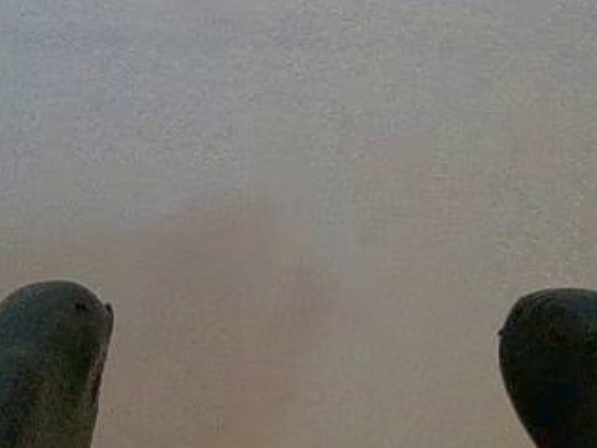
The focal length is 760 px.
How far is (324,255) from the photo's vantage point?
0.40m

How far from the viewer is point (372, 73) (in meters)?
0.34

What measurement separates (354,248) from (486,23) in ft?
0.42

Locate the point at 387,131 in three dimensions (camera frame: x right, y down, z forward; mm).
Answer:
(41, -43, 355)

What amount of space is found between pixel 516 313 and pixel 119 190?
0.31 m

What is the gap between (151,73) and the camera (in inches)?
13.60

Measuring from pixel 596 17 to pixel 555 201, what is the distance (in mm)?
90

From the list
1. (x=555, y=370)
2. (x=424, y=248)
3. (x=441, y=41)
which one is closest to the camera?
(x=555, y=370)

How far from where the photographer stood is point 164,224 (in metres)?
0.39

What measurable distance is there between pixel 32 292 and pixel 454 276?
32.9cm

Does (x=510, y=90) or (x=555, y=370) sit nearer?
(x=555, y=370)

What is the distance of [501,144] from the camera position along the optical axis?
35.6cm

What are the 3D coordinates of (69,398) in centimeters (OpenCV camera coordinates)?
(-2.5, 1.9, 8.0)

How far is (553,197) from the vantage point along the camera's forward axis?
37.0cm

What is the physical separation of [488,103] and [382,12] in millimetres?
64

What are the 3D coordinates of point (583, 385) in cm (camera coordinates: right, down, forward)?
(3.1, 1.8, 8.5)

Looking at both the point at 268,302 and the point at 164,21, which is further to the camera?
the point at 268,302

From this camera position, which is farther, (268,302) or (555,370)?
(268,302)

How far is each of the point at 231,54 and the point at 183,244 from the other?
0.366 feet

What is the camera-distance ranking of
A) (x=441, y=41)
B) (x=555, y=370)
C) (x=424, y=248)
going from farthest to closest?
1. (x=424, y=248)
2. (x=441, y=41)
3. (x=555, y=370)

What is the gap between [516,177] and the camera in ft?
1.20

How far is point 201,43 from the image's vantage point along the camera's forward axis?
1.103ft

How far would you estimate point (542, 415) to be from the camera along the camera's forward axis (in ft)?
0.31
